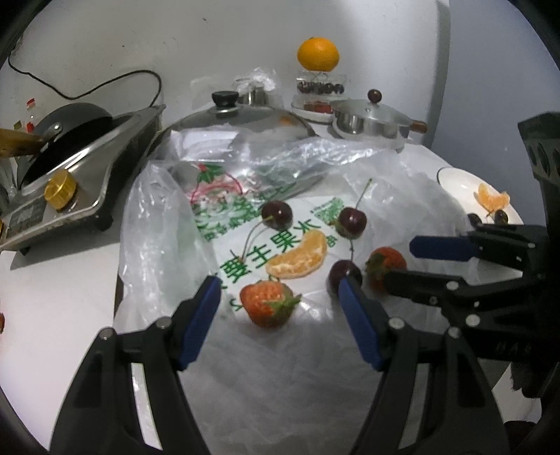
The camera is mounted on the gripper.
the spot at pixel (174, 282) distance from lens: 0.106 m
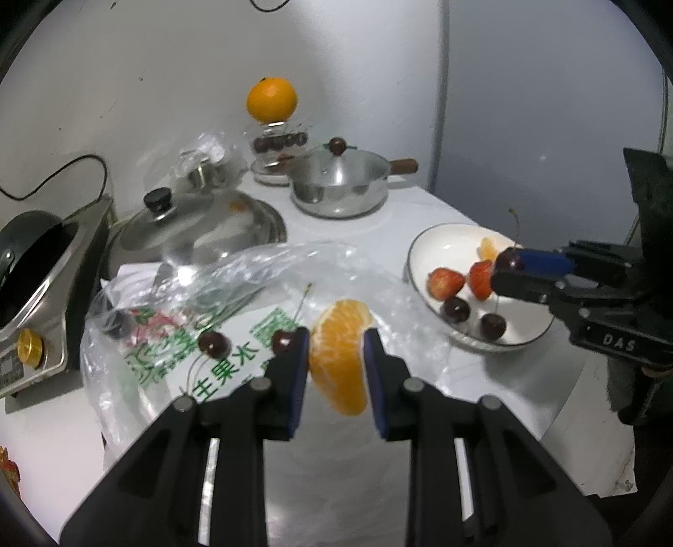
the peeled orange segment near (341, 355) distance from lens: 0.108 m
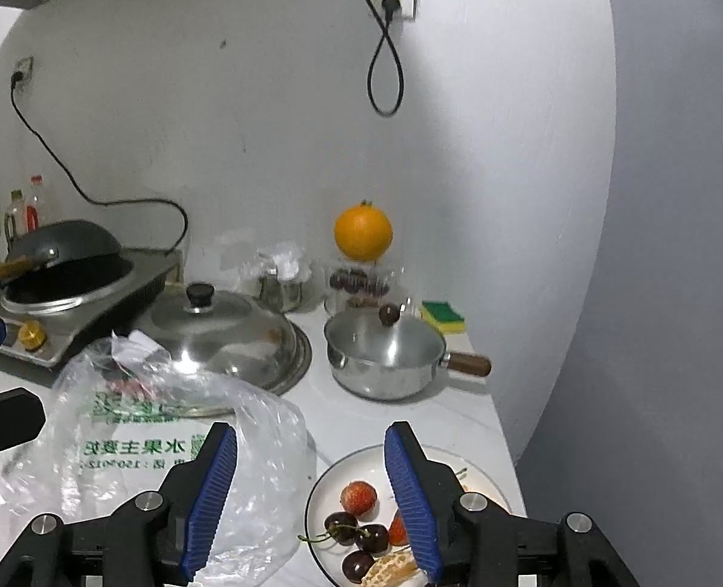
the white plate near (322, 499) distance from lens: 0.287 m
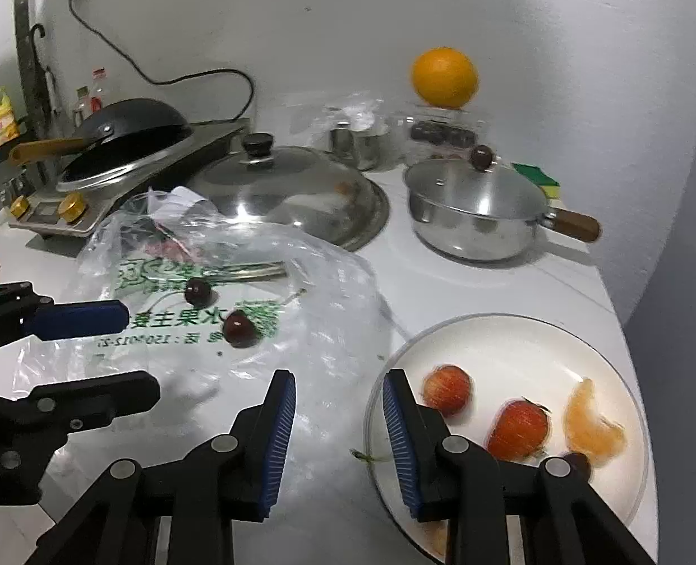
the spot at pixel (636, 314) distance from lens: 0.417 m
